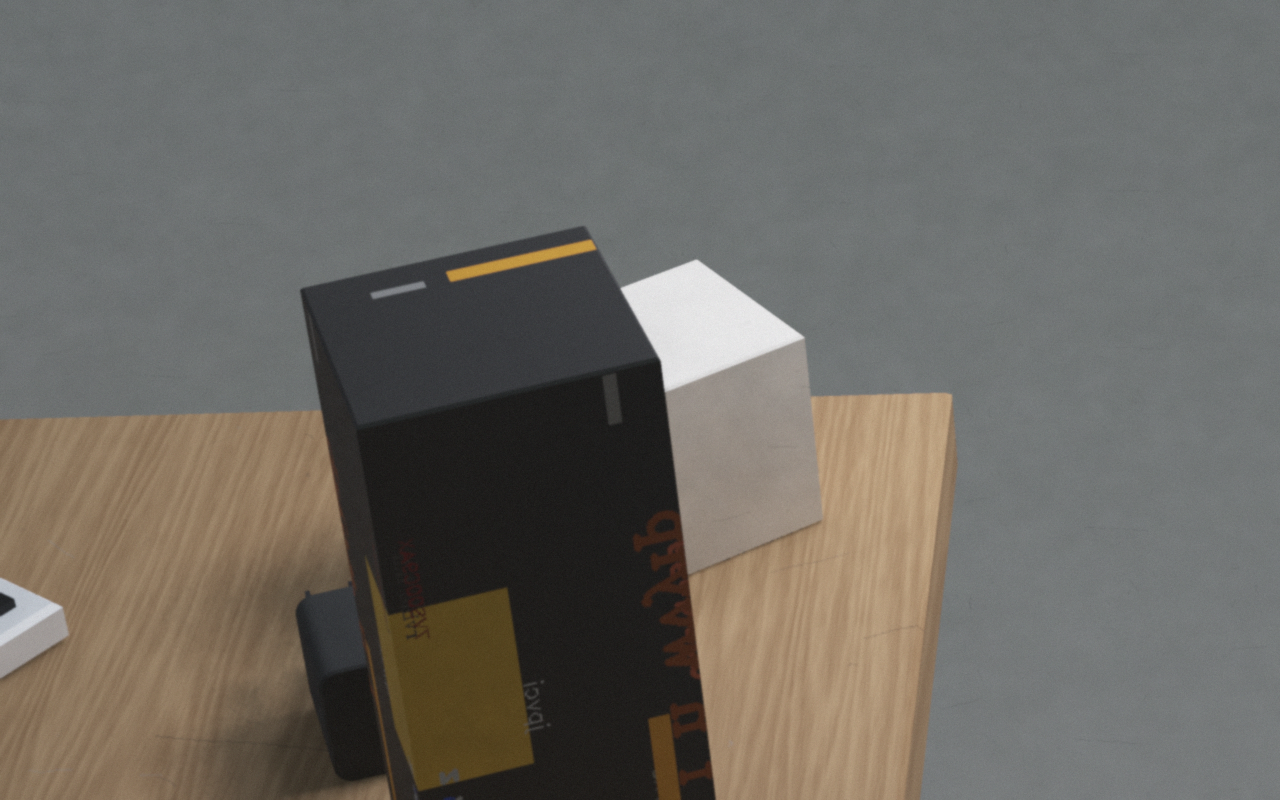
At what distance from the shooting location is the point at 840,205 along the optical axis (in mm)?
3253

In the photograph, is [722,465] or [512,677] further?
[722,465]

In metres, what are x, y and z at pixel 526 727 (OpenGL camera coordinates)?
(-0.028, -0.079, -0.932)

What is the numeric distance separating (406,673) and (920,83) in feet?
8.405

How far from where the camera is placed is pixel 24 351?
10.471 ft

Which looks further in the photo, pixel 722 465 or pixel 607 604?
pixel 722 465

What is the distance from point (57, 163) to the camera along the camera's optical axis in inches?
137.43

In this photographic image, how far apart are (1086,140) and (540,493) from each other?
2450 mm

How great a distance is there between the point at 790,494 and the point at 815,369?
1.880 meters

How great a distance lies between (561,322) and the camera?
913 mm

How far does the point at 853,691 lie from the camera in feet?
3.539

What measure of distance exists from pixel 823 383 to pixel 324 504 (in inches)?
71.74

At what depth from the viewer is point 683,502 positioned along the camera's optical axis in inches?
44.33

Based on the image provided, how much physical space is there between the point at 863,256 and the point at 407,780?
7.343ft

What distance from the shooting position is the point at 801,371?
3.702 ft

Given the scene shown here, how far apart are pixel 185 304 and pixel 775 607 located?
7.080ft

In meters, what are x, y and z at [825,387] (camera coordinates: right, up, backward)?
(0.145, 0.010, -2.997)

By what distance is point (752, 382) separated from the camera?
112.1 centimetres

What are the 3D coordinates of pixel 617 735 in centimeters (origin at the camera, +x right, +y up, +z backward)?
(-0.5, -8.2, -94.0)

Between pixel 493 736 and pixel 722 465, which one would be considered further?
pixel 722 465

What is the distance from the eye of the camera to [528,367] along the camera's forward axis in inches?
35.27
